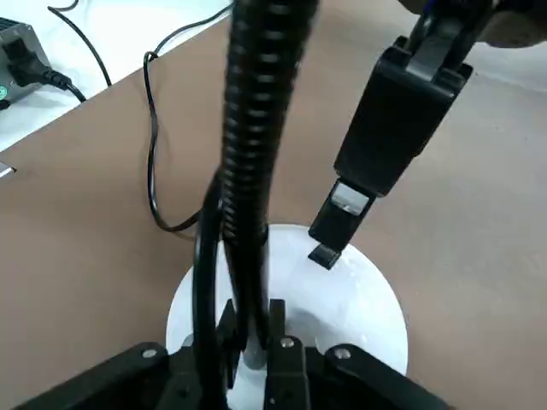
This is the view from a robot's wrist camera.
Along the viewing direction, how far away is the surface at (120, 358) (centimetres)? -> 10.1 centimetres
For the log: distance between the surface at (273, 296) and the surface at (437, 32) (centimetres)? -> 16.2 centimetres
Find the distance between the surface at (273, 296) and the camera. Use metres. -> 0.209 metres
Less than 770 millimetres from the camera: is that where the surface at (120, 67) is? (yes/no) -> yes
